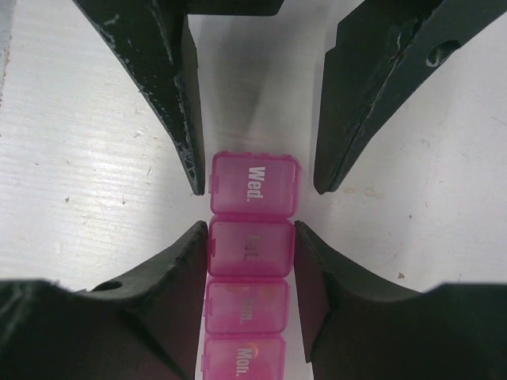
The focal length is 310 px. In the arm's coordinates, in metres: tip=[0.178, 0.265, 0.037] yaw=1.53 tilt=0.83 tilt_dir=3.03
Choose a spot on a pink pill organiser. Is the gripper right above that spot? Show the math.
Pink pill organiser: at (245, 248)
Going straight down, the gripper lands at: (251, 228)
Offset right in the image ~ -0.004 m
Offset up in the image ~ -0.007 m
Image right, in the arm's axes = (cos(yaw), sin(yaw)) = (cos(1.53), sin(1.53)) = (0.041, 0.999)
Image up, in the arm's axes = (-sin(yaw), cos(yaw)) = (-0.999, 0.041)
Move = offset right * image right + offset up * image up = -0.004 * (0.041, 0.999) + (-0.007) * (-0.999, 0.041) = (0.007, -0.004) m
Target = tip + move = (0.178, 0.265) + (0.007, -0.004) = (0.185, 0.261) m
Length of the move = sqrt(0.007**2 + (-0.004)**2) = 0.008 m
Lined up (within 0.02 m)? 0.008 < 0.02, so yes
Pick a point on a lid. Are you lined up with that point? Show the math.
Lid: at (250, 184)
Going straight down, the gripper lands at: (251, 228)
Offset right in the image ~ -0.002 m
Offset up in the image ~ 0.022 m
Image right, in the arm's axes = (cos(yaw), sin(yaw)) = (cos(1.53), sin(1.53)) = (0.041, 0.999)
Image up, in the arm's axes = (-sin(yaw), cos(yaw)) = (-0.999, 0.041)
Move = offset right * image right + offset up * image up = -0.002 * (0.041, 0.999) + 0.022 * (-0.999, 0.041) = (-0.022, -0.001) m
Target = tip + move = (0.178, 0.265) + (-0.022, -0.001) = (0.156, 0.264) m
Length of the move = sqrt((-0.022)**2 + (-0.001)**2) = 0.022 m
Lined up (within 0.02 m)? 0.022 >= 0.02, so no
